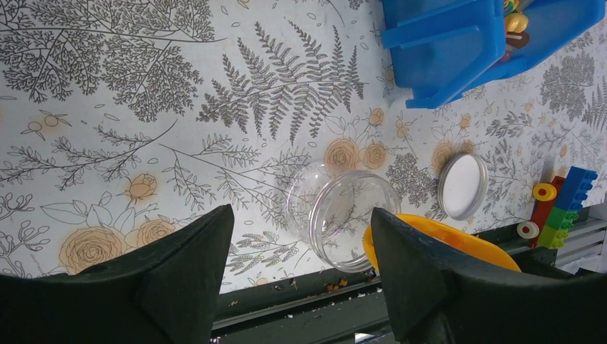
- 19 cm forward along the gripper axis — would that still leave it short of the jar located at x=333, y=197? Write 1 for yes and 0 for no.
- 0
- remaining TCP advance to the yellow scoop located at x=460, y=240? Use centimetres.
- About 3.0 cm.
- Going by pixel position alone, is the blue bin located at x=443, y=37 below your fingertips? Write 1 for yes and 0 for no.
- 0.
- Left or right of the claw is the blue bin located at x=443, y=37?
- Right.
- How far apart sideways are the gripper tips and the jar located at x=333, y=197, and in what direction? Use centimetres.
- Just about 3.0 cm to the right.
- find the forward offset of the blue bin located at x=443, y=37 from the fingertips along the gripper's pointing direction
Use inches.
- Still 5.8 in.
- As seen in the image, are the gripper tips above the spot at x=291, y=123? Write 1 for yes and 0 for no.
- 0.
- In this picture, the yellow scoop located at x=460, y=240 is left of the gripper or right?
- I'd say right.
